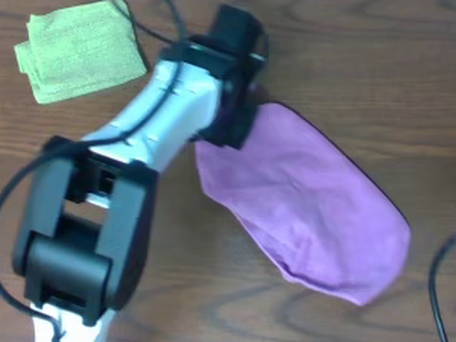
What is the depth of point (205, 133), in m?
0.88
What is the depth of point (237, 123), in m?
0.88
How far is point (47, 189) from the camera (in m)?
0.54
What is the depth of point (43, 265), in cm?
54.9
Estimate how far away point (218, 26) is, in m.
0.77
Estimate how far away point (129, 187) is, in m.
0.53
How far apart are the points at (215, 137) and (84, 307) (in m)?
0.37
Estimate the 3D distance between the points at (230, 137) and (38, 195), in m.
0.37
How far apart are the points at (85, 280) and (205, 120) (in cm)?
21.9
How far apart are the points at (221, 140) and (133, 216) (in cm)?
36.4
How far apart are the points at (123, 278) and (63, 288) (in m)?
0.05
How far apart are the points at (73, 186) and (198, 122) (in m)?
0.15
